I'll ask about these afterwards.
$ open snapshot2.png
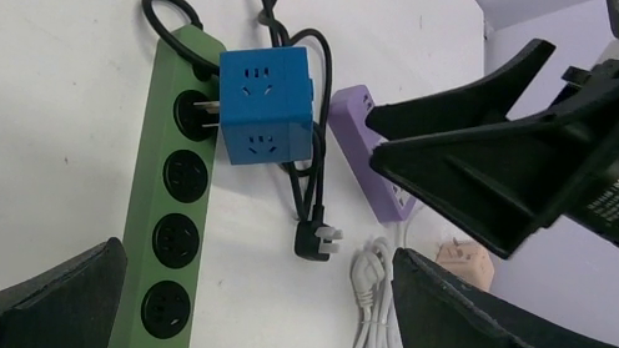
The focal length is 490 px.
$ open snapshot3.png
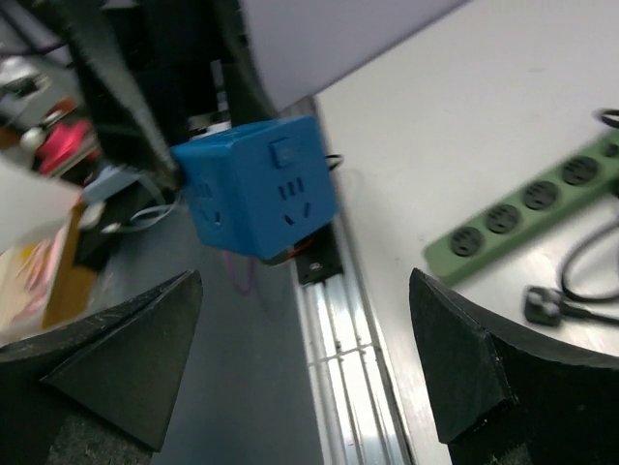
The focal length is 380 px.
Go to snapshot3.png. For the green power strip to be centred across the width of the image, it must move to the left.
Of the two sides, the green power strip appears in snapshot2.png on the left.
